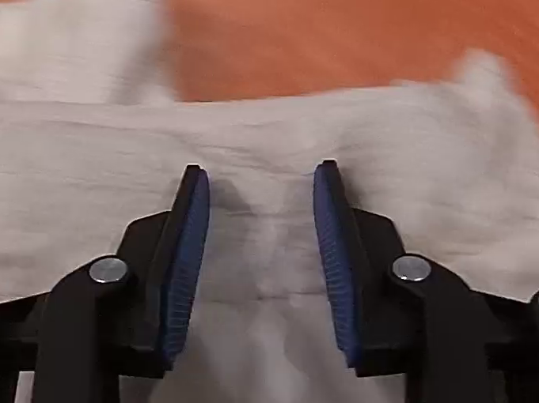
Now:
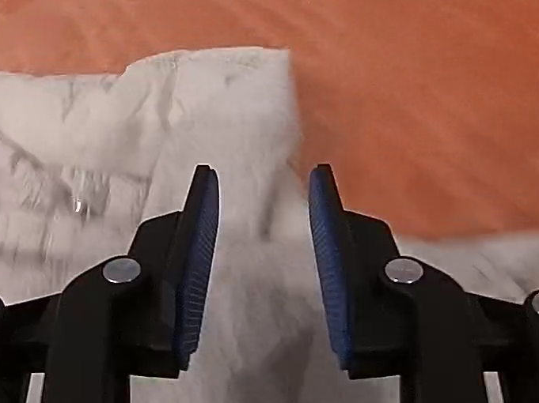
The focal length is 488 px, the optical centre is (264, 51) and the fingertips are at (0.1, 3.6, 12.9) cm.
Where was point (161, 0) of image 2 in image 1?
out of view
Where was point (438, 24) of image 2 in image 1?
out of view
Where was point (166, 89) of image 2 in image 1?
[61, 5]
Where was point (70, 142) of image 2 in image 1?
out of view
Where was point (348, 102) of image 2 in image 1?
[237, 31]
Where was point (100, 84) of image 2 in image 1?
[9, 6]
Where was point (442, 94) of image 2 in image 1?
[328, 28]
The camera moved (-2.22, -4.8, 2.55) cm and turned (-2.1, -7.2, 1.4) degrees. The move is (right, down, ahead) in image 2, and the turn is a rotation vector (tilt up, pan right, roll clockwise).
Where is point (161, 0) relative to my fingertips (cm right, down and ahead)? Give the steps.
Match in image 1: out of view, so can't triangulate
Estimated depth ≈ 34.8 cm
Right of the camera ≈ -7.5 cm
Down from the camera ≈ -3.7 cm
Offset = (right, down, depth) − fingertips = (-7.5, -3.7, 34.8) − (0.1, 3.6, 12.9) = (-7.6, -7.3, 21.9) cm
If I closed now, would that point be between the fingertips? no
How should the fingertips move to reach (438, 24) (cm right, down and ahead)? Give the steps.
Match in image 1: out of view, so can't triangulate
Estimated depth ≈ 27.7 cm
Right of the camera ≈ 10.4 cm
Down from the camera ≈ -1.6 cm
Offset = (right, down, depth) − fingertips = (10.4, -1.6, 27.7) − (0.1, 3.6, 12.9) = (10.3, -5.2, 14.8) cm
If I closed now, would that point be between the fingertips? no
